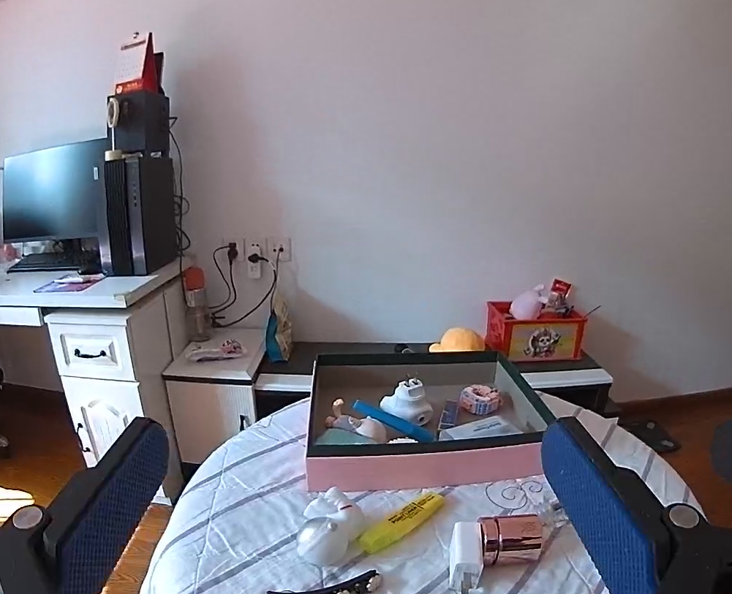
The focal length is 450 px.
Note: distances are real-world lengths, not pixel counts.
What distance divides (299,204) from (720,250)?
75.91 inches

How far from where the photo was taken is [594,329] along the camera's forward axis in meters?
1.714

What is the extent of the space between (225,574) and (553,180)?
1.643 metres

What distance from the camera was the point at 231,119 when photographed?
4.849 feet

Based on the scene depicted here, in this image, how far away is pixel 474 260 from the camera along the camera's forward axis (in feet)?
5.341

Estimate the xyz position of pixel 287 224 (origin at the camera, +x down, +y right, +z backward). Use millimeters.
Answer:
(-258, -278, -1577)

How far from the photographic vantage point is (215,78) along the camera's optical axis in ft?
4.721

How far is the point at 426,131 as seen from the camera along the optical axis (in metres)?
1.513

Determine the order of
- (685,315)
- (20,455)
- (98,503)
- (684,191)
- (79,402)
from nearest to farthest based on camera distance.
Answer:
(98,503), (79,402), (20,455), (684,191), (685,315)

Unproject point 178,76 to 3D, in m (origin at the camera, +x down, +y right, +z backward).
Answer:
(-0.822, -0.692, -1.429)

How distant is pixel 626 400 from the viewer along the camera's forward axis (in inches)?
71.42

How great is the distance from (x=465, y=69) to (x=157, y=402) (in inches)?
60.94

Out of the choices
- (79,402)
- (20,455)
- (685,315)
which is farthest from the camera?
(685,315)

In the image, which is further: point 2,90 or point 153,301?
point 2,90

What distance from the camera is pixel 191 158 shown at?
59.25 inches

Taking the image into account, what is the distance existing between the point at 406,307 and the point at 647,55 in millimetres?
1514

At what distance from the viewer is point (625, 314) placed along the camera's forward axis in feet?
5.588

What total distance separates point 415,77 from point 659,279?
1.324m

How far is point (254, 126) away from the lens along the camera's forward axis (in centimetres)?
148.8

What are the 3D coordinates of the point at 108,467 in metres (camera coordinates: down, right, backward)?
(0.036, -0.054, -0.079)

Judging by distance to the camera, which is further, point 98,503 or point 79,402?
point 79,402

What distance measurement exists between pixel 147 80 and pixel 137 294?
701 millimetres

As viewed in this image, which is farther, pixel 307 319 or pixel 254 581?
pixel 307 319
